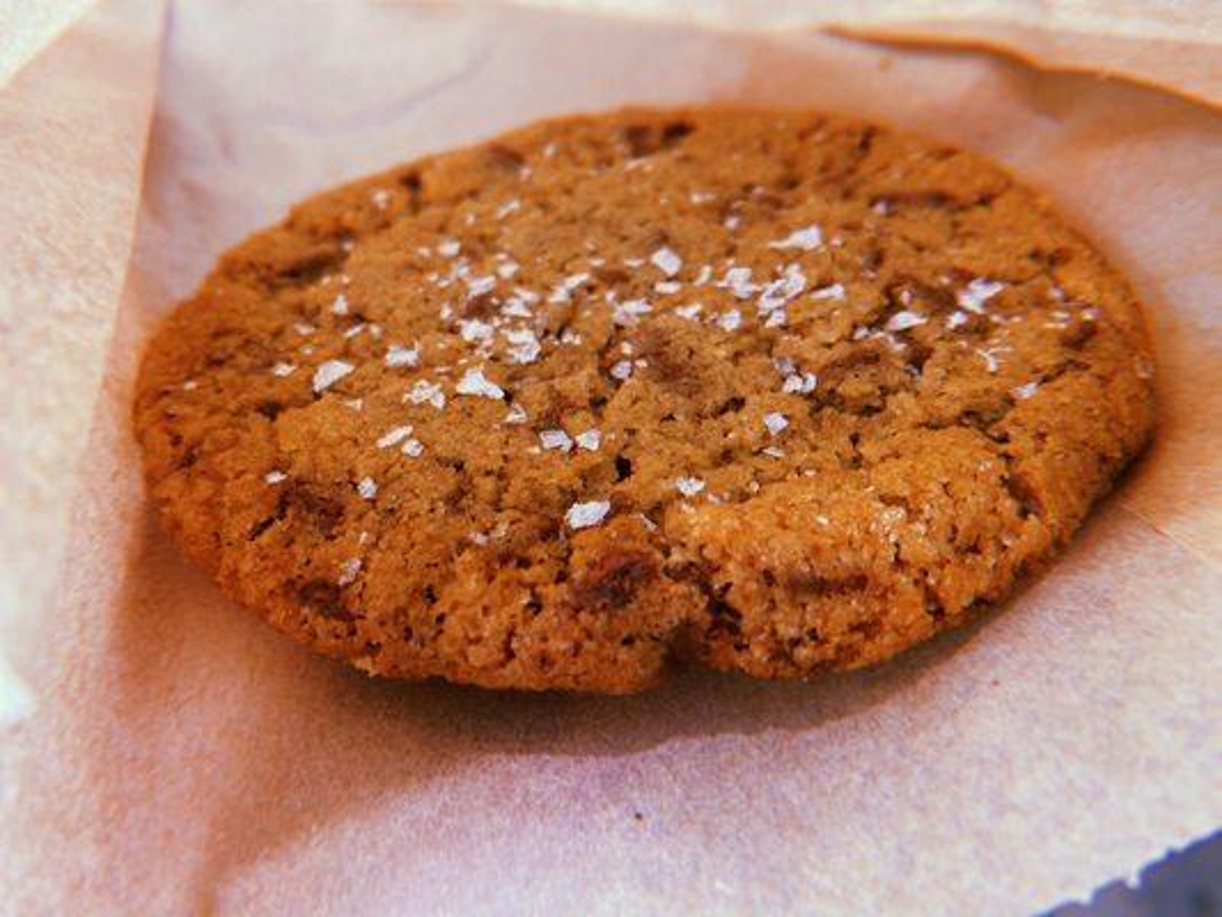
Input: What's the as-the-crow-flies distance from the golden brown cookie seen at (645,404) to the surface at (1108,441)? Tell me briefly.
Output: Straight line: 42 millimetres.
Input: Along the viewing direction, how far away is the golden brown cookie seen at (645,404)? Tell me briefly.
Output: That's 170 millimetres.
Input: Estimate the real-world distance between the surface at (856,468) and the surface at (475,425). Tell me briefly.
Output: Somewhere around 35 millimetres.
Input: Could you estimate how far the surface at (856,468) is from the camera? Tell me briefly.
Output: Around 162 millimetres.
